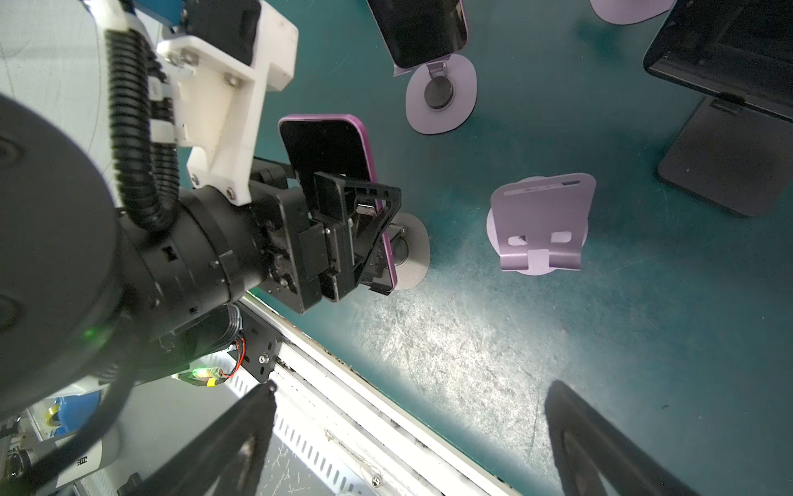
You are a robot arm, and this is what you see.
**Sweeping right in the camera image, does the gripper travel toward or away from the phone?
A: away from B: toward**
A: away from

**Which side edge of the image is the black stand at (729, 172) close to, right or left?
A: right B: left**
A: right

